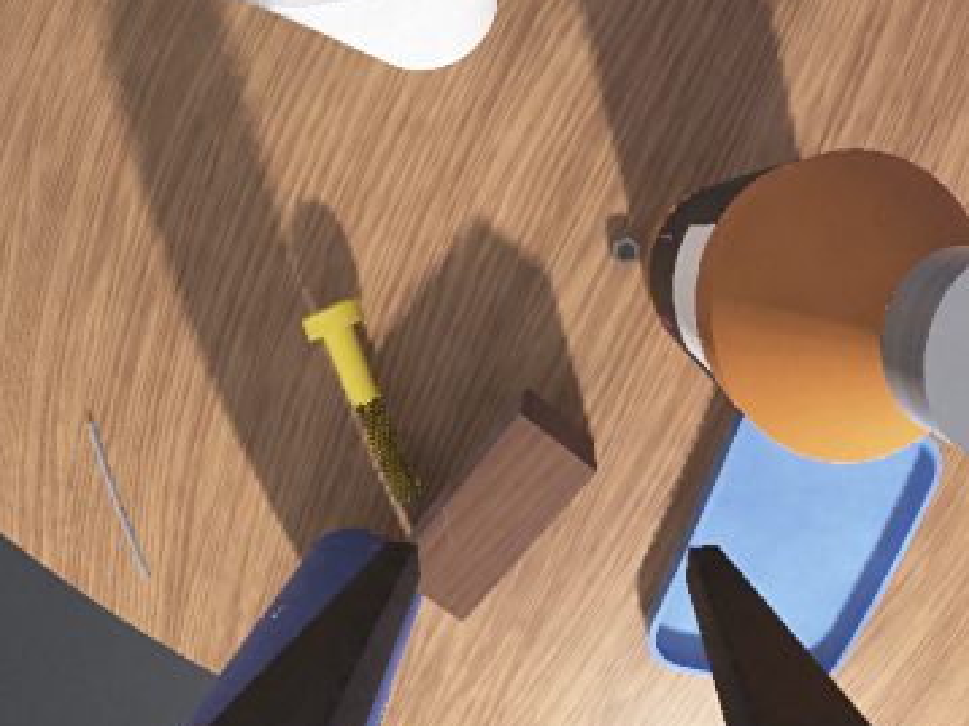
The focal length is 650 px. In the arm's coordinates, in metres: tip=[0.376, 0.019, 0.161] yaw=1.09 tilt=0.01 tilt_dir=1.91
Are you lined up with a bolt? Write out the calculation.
Bolt: pixel (363, 392)
Going straight down, the gripper lands at: (557, 442)
Error right in the image ≈ -0.071 m
Error up in the image ≈ 0.011 m
Image right, in the arm's axes = (cos(yaw), sin(yaw)) = (cos(1.09), sin(1.09)) = (0.462, 0.887)
Image up, in the arm's axes = (-sin(yaw), cos(yaw)) = (-0.887, 0.462)
Move = error right × image right + error up × image up = -0.071 × (0.462, 0.887) + 0.011 × (-0.887, 0.462) = (-0.043, -0.058) m
Goal = tip + move = (0.376, 0.019) + (-0.043, -0.058) = (0.333, -0.039) m
Length of the move = √((-0.043)² + (-0.058)²) = 0.072 m
Lined up (within 0.02 m)? 0.072 ≥ 0.02, so no
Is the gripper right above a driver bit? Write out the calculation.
Driver bit: pixel (117, 500)
Going straight down, the gripper lands at: (557, 442)
Error right in the image ≈ -0.212 m
Error up in the image ≈ -0.047 m
Image right, in the arm's axes = (cos(yaw), sin(yaw)) = (cos(1.09), sin(1.09)) = (0.462, 0.887)
Image up, in the arm's axes = (-sin(yaw), cos(yaw)) = (-0.887, 0.462)
Move = error right × image right + error up × image up = -0.212 × (0.462, 0.887) + (-0.047) × (-0.887, 0.462) = (-0.056, -0.210) m
Goal = tip + move = (0.376, 0.019) + (-0.056, -0.210) = (0.320, -0.191) m
Length of the move = √((-0.056)² + (-0.210)²) = 0.217 m
Lined up (within 0.02 m)? 0.217 ≥ 0.02, so no
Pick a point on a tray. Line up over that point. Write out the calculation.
Tray: pixel (797, 541)
Going straight down, the gripper lands at: (557, 442)
Error right in the image ≈ 0.102 m
Error up in the image ≈ -0.056 m
Image right, in the arm's axes = (cos(yaw), sin(yaw)) = (cos(1.09), sin(1.09)) = (0.462, 0.887)
Image up, in the arm's axes = (-sin(yaw), cos(yaw)) = (-0.887, 0.462)
Move = error right × image right + error up × image up = 0.102 × (0.462, 0.887) + (-0.056) × (-0.887, 0.462) = (0.097, 0.065) m
Goal = tip + move = (0.376, 0.019) + (0.097, 0.065) = (0.473, 0.084) m
Length of the move = √(0.097² + 0.065²) = 0.117 m
Lined up to begin with (within 0.02 m)? 0.117 ≥ 0.02, so no
